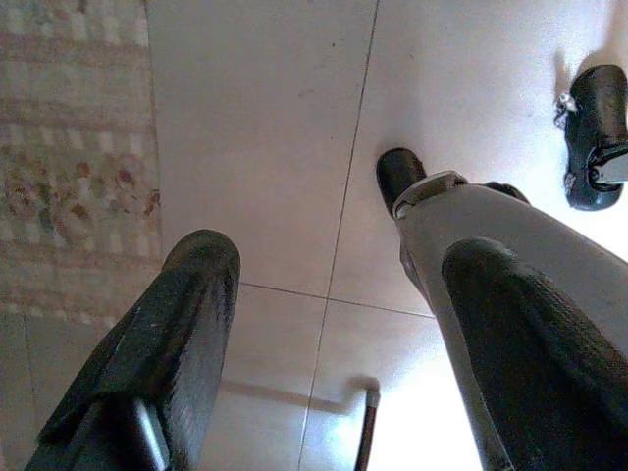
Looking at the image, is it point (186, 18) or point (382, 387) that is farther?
point (382, 387)

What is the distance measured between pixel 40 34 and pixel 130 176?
23.5 cm

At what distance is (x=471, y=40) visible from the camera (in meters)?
0.525

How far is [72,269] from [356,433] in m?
0.606

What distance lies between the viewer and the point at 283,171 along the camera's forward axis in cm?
60.7

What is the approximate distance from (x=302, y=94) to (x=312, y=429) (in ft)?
1.977

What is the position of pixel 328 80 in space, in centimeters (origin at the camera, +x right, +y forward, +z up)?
(1.5, 56.1, 22.0)

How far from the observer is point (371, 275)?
64.1 cm

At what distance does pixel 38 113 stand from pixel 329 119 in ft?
1.515

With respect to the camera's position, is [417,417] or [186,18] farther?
[417,417]

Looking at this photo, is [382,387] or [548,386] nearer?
[548,386]

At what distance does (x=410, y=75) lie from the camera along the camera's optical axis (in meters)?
0.547

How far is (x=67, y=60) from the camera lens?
0.588 m

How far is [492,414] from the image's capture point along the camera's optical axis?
0.267 ft

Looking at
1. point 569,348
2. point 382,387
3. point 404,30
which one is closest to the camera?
point 569,348

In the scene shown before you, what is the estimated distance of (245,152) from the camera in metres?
0.605

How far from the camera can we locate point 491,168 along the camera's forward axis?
1.875 ft

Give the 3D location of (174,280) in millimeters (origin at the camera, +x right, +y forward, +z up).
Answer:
(-27, 74, -8)

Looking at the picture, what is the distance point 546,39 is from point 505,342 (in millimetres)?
585

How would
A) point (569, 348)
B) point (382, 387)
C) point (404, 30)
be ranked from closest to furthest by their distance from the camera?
point (569, 348)
point (404, 30)
point (382, 387)

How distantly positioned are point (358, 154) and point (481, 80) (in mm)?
195

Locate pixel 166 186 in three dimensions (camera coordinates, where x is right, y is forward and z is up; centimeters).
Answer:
(-24.5, 63.8, 7.9)

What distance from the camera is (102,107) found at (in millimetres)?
606
